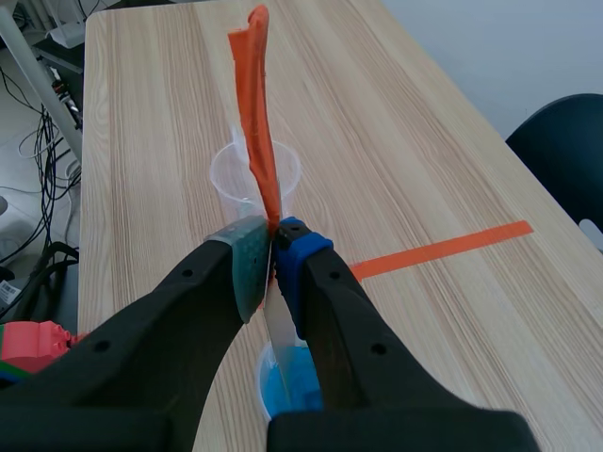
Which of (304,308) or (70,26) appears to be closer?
(304,308)

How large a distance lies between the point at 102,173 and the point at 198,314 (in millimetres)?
479

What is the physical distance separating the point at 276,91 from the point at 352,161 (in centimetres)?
18.8

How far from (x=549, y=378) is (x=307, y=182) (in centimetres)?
34.6

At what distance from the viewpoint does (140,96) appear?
0.574 metres

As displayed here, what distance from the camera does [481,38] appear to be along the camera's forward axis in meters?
0.887

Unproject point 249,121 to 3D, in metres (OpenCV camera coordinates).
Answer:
(-0.017, -0.029, 0.106)

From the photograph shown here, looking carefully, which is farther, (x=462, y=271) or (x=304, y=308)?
(x=462, y=271)

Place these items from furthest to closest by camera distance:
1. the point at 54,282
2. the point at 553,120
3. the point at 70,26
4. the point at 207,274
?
the point at 70,26, the point at 54,282, the point at 553,120, the point at 207,274

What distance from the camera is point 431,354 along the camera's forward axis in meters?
0.372

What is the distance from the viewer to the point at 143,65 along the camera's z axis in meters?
0.620

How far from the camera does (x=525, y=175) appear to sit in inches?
20.30

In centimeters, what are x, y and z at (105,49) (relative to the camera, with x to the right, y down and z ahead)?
(-35.5, -30.8, 64.1)

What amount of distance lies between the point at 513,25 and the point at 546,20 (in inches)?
2.55

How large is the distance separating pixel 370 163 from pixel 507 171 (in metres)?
0.195

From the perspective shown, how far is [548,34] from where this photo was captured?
804mm

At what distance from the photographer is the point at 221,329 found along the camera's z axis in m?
0.097

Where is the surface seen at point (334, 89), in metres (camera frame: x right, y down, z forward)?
(0.045, -0.221, 0.606)

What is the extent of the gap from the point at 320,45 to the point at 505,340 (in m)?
0.571

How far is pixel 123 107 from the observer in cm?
55.8

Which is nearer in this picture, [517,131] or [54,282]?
[517,131]

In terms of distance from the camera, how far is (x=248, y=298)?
0.369ft

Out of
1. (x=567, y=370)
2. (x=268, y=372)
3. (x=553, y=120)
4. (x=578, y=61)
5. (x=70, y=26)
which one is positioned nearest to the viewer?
(x=268, y=372)
